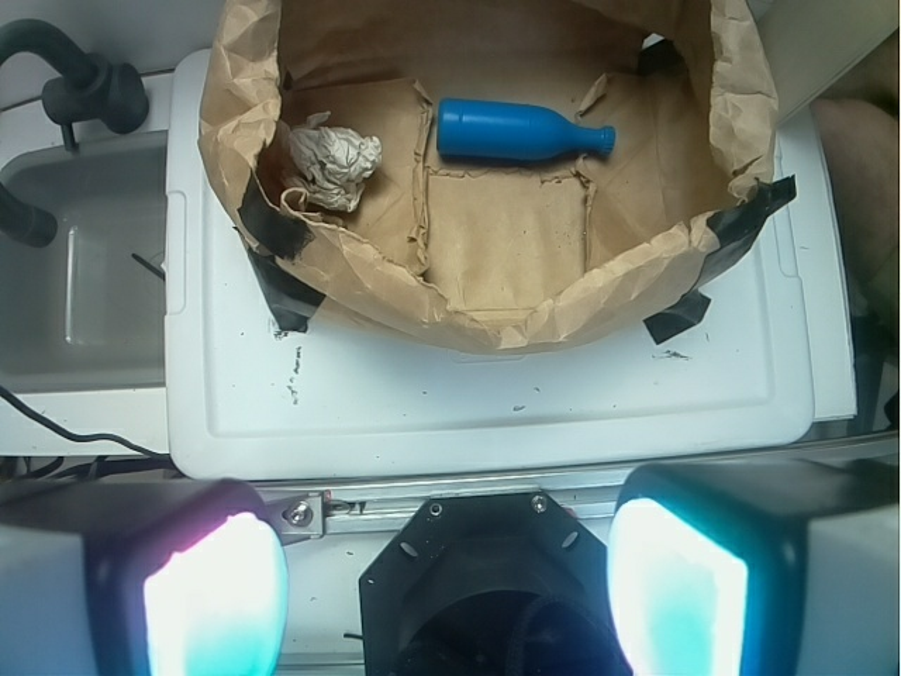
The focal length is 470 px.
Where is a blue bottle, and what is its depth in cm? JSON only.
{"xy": [517, 130], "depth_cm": 29.1}
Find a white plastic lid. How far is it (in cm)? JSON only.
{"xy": [492, 407], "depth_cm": 30.3}
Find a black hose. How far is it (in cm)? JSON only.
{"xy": [62, 90], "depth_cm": 29.1}
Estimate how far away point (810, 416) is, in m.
0.300
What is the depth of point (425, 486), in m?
0.302
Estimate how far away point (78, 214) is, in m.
0.326
